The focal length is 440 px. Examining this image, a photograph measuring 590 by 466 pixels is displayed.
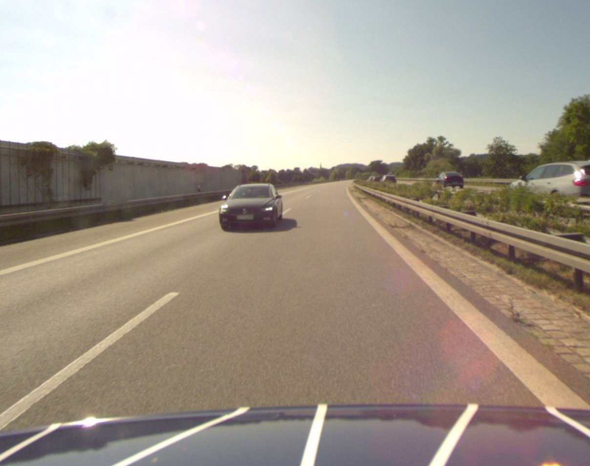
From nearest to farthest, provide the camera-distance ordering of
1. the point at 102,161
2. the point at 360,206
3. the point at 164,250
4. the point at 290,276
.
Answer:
the point at 290,276
the point at 164,250
the point at 102,161
the point at 360,206

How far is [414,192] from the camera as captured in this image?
60.2 feet

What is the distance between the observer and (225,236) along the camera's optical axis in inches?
538

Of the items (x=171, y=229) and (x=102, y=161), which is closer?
(x=171, y=229)

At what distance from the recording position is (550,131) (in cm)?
6477

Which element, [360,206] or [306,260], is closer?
[306,260]

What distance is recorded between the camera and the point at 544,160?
6380 centimetres

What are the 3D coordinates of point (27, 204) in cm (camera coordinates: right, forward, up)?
(-961, 1676, 114)

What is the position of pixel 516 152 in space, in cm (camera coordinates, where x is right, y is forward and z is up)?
(3539, 6748, 1281)

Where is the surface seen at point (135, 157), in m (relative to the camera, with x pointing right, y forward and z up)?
(-9.10, 25.90, 4.42)

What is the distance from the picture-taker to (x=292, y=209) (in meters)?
24.4

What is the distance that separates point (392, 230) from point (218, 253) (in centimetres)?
579

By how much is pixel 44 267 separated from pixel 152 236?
4369mm

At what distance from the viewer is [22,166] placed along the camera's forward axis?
1624 centimetres

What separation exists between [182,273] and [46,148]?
1257 cm

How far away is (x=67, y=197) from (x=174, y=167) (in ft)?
43.0

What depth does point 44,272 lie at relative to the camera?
903cm

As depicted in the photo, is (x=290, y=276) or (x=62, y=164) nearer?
(x=290, y=276)

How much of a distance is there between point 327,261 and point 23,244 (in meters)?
9.65

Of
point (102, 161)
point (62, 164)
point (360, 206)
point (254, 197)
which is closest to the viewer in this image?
point (254, 197)

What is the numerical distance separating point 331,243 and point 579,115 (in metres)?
51.3

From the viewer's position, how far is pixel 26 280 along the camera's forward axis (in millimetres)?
8326

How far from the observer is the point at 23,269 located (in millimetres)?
9393
